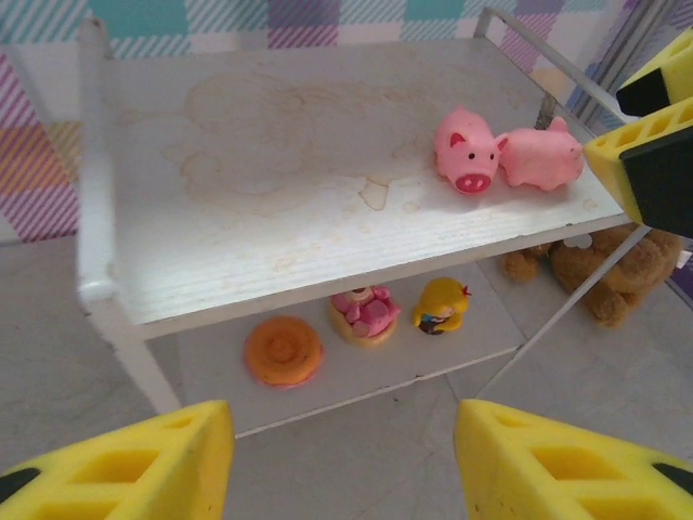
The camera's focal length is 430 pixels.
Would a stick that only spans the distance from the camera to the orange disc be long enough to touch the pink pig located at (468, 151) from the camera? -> yes
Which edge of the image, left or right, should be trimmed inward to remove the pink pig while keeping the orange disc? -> right
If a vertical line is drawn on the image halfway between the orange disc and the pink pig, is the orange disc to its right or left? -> left
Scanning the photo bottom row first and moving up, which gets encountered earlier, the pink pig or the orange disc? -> the orange disc
